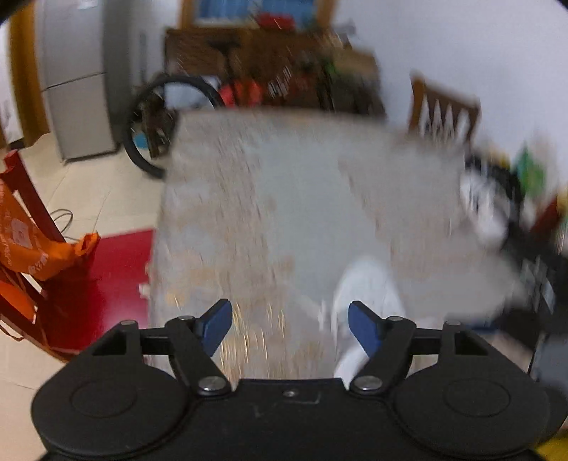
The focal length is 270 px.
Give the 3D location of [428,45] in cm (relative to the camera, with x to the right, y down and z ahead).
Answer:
(83.3, -120.3, 109.7)

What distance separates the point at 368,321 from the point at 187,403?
90 mm

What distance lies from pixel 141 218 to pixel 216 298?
4.021 ft

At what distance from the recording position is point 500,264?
43.2 centimetres

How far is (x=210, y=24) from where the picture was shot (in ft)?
5.035

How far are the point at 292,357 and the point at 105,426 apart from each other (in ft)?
0.796

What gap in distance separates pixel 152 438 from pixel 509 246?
2.096ft

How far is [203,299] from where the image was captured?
286mm

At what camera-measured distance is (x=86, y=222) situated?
46.05 inches

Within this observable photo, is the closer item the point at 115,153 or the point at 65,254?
the point at 65,254

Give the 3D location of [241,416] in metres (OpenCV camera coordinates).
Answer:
(-0.011, 0.039, 0.050)

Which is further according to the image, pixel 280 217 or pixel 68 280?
pixel 68 280

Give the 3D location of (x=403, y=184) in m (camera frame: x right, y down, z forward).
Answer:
(0.247, -0.131, 0.538)

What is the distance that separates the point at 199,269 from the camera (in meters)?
0.312

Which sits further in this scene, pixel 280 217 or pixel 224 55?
pixel 224 55

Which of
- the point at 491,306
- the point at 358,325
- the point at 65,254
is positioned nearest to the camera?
the point at 358,325

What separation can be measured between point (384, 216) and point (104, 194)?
5.264 ft

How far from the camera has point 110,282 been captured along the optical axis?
60.6 centimetres

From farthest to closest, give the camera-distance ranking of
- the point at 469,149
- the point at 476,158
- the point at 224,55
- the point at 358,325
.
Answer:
1. the point at 224,55
2. the point at 469,149
3. the point at 476,158
4. the point at 358,325

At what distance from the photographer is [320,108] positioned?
159.3 cm

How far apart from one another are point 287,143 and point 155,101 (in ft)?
4.813

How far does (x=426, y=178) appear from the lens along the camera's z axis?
587 millimetres

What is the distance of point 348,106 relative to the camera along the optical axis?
5.335 ft
